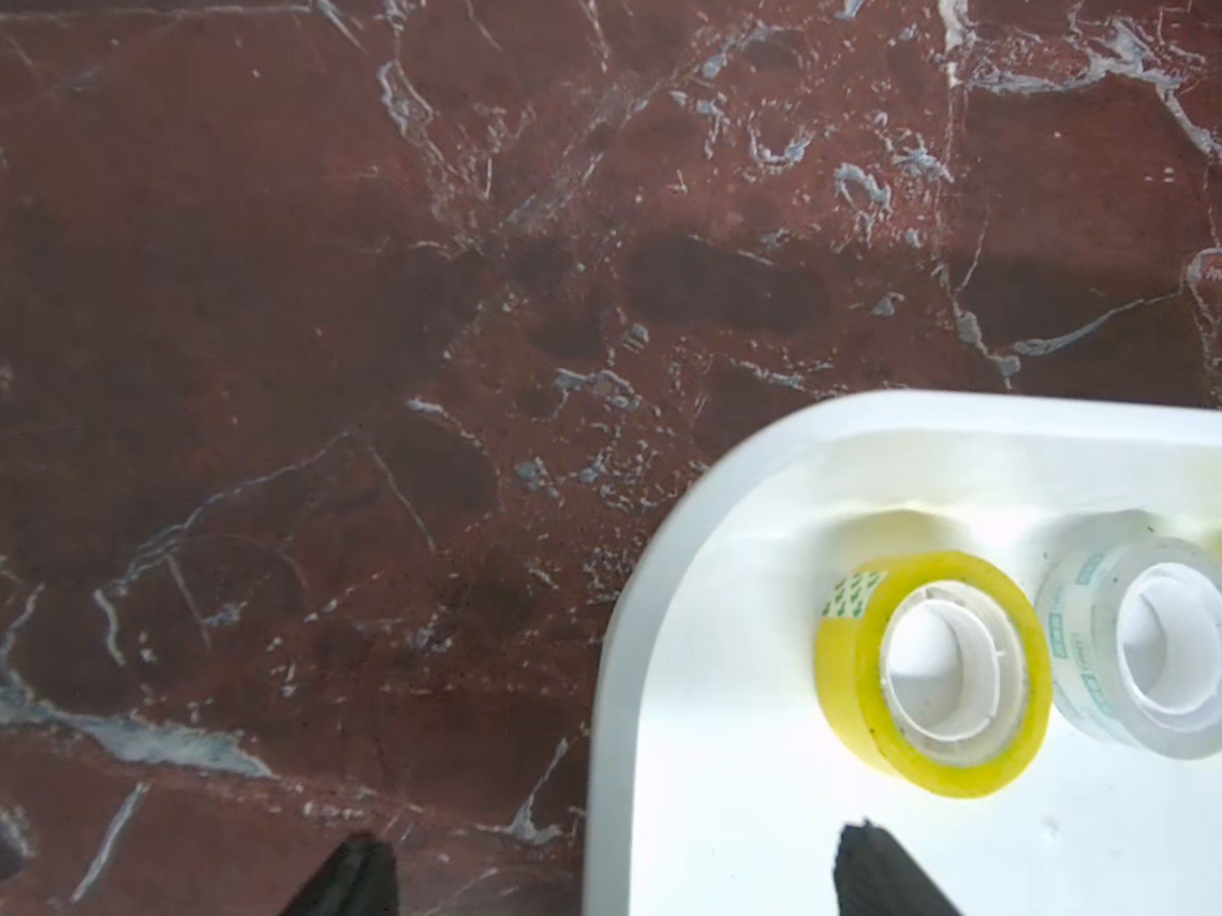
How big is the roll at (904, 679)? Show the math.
Physical size ≈ 5.1 cm
Endpoints: (818, 687), (1049, 666)
Size in the image = √((1049 − 818)² + (687 − 666)²) = 232 px
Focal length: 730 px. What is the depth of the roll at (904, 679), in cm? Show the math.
Distance from the camera = focal length × physical size ÷ size in the image = 730 × 5.1 ÷ 232 = 16.0 cm
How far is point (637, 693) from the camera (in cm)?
9.8
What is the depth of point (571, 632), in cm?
16.1
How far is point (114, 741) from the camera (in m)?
0.141
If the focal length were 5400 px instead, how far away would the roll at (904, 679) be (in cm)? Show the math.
Distance from the camera = focal length × physical size ÷ size in the image = 5400 × 5.1 ÷ 232 = 118.7 cm
